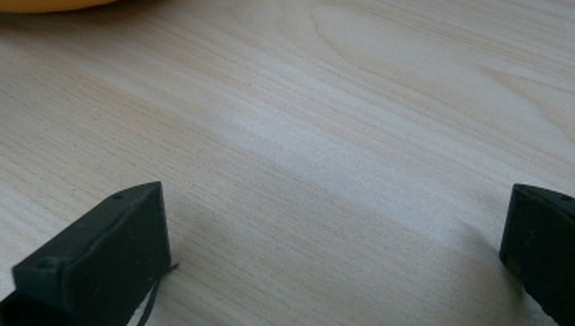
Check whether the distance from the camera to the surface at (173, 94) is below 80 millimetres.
No
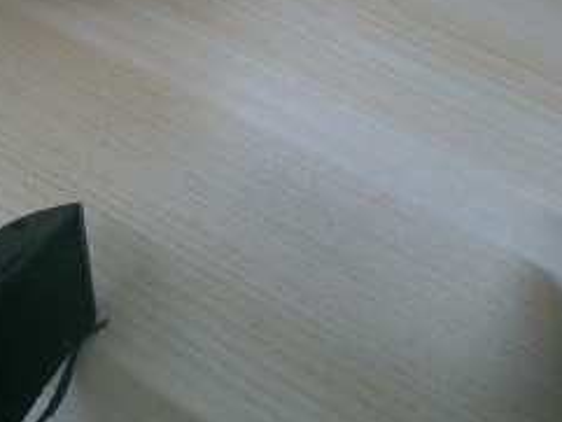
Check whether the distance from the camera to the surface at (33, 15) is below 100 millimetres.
No
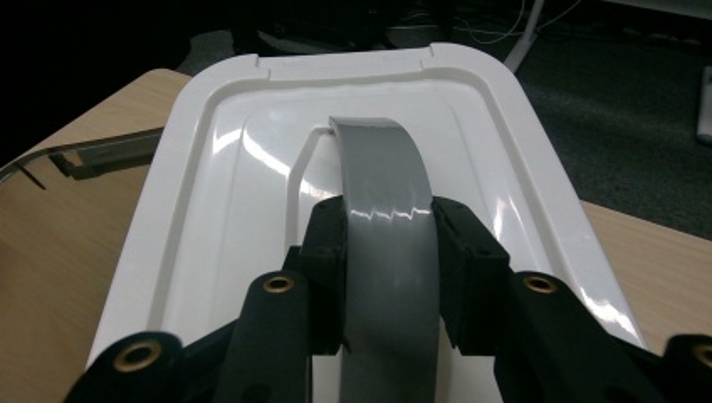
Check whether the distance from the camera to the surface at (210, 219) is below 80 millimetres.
No
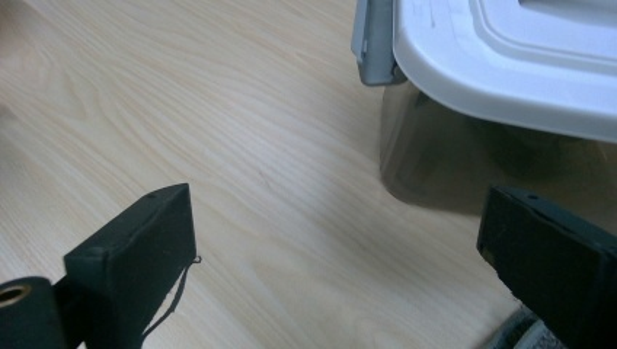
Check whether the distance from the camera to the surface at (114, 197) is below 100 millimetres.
No
